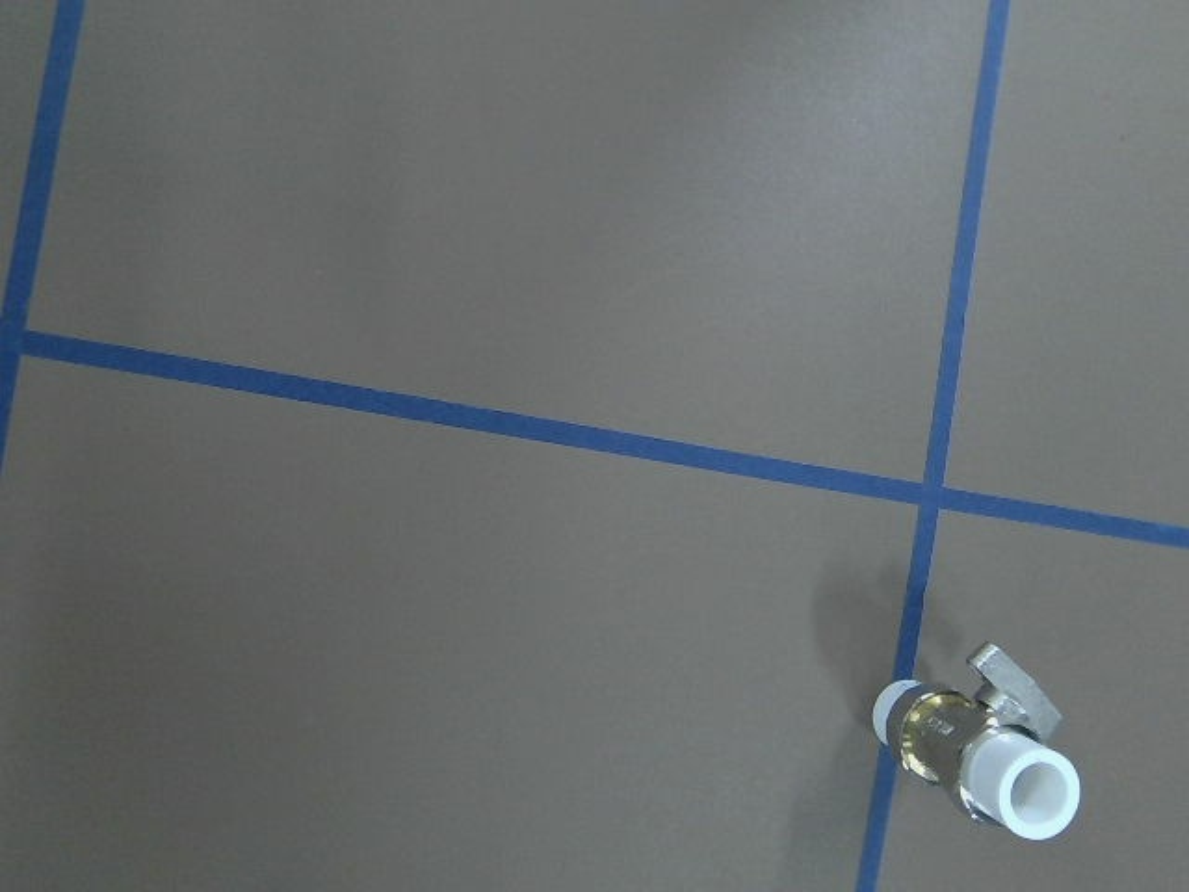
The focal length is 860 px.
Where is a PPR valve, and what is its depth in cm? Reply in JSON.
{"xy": [976, 744], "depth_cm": 33.1}
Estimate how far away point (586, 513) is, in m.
0.381
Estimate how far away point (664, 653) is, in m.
0.387
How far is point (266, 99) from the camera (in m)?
0.358
